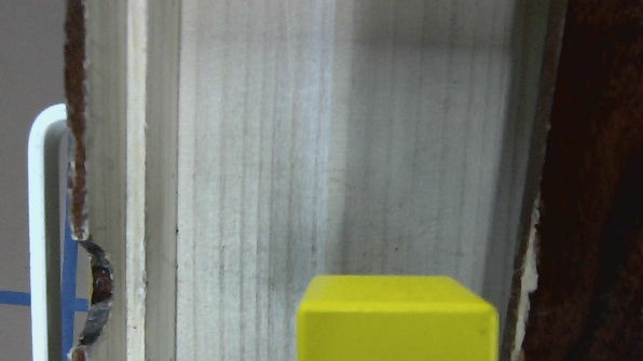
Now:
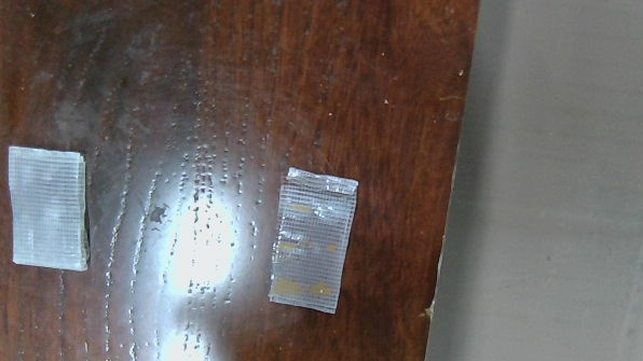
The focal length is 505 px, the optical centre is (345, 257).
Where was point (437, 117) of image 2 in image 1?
out of view
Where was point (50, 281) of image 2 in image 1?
out of view
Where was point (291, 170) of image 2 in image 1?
out of view
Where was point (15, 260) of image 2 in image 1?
out of view
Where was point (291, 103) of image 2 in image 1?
out of view
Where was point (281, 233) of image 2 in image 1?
out of view
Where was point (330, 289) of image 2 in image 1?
out of view
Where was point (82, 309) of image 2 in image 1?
out of view
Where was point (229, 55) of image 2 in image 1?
out of view
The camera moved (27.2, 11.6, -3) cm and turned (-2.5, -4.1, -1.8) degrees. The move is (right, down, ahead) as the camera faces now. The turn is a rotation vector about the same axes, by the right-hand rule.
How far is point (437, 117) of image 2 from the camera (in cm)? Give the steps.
Same point in image 1: out of view, so can't triangulate
Depth: about 22.2 cm
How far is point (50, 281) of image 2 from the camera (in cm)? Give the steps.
Same point in image 1: out of view, so can't triangulate
Depth: about 23.7 cm
